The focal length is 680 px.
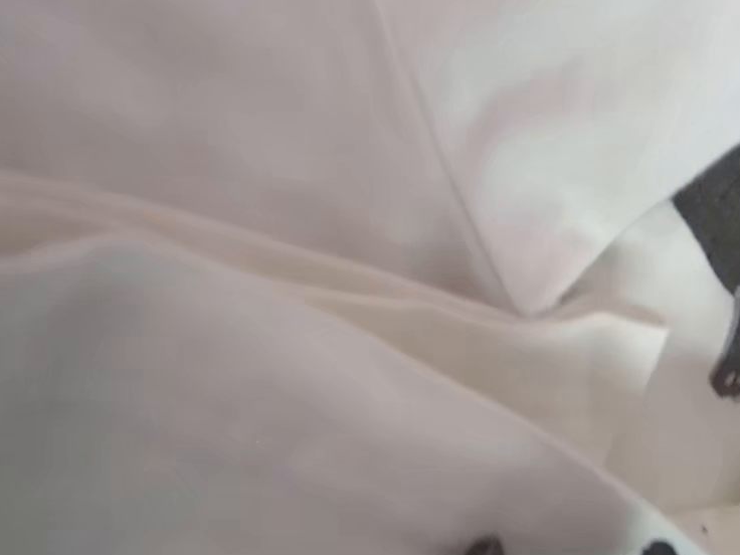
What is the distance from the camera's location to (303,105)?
4.14 inches

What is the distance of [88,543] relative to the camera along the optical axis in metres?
0.104

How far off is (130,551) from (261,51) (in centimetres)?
6.5

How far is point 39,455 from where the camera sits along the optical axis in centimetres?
9.9

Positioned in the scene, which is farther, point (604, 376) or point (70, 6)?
point (604, 376)

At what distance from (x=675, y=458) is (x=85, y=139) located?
13.0 centimetres

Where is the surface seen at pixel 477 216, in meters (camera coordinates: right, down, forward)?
(0.017, -0.009, 0.106)

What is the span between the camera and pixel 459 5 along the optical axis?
9.4 cm

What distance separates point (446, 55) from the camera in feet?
0.318

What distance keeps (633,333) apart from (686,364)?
0.110 feet

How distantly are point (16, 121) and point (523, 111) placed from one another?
65 millimetres

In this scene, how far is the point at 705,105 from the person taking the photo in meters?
0.099

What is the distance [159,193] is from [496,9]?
0.052 meters

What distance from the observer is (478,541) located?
0.338ft

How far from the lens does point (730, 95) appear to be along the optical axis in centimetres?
9.9

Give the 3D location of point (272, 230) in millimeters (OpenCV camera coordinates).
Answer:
(-13, -7, 109)

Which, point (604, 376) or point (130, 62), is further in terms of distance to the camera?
point (604, 376)

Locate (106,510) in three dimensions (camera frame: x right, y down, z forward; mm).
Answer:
(-31, 27, 103)

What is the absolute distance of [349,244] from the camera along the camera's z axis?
111 millimetres

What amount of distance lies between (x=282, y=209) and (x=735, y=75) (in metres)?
0.075
